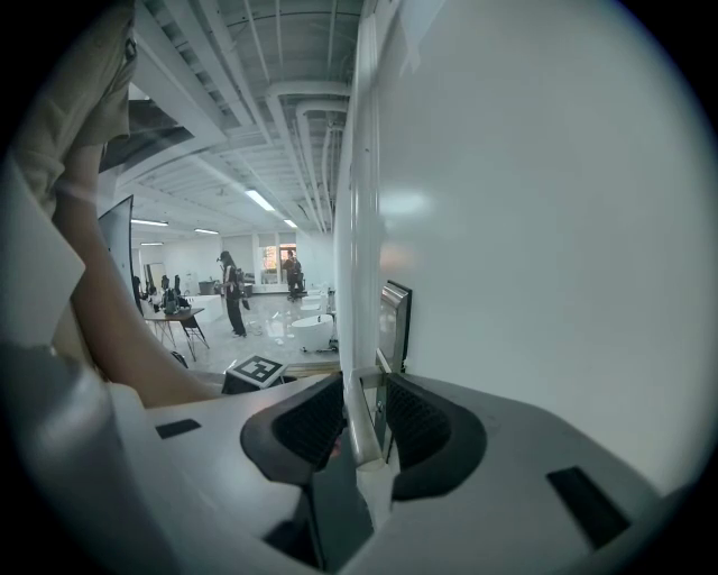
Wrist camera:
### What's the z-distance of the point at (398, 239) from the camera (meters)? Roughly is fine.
0.19

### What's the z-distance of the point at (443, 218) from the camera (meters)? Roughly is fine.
0.11

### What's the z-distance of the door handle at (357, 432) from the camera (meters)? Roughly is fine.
0.14

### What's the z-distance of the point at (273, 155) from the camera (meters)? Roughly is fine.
1.51

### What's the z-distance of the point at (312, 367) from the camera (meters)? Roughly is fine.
2.08

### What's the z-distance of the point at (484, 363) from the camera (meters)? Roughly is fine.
0.08

